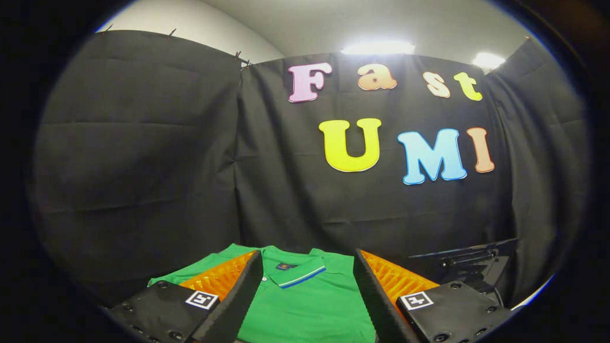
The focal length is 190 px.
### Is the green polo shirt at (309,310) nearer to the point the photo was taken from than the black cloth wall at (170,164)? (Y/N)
Y

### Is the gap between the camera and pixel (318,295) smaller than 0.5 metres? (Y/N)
Y

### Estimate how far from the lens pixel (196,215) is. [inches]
It's about 29.2 inches away.

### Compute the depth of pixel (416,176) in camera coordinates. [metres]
About 0.844 metres from the camera.

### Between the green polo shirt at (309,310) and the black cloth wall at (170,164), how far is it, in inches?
I'd say 30.8 inches.

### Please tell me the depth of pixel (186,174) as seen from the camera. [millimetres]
Roughly 732 millimetres.

